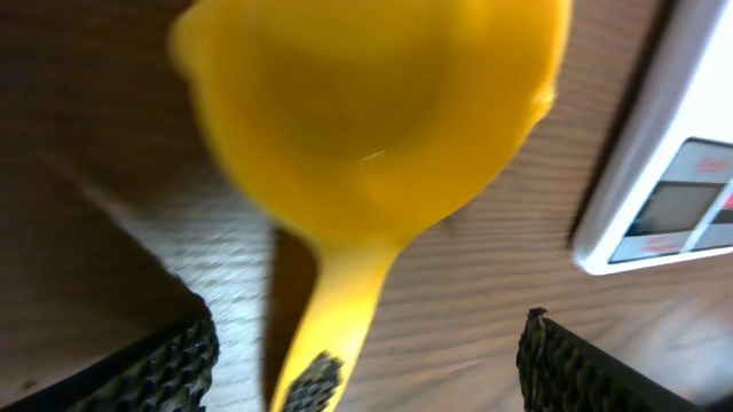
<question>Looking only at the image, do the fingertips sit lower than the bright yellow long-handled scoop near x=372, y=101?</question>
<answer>Yes</answer>
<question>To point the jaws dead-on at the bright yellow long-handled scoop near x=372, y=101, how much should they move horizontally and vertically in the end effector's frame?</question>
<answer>Right 0.2 cm and up 5.6 cm</answer>
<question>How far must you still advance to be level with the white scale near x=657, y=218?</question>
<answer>Roughly 6.1 cm</answer>
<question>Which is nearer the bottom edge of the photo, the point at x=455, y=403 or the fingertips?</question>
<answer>The point at x=455, y=403</answer>
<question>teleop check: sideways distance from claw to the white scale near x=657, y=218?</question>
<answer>Right 11.7 cm</answer>
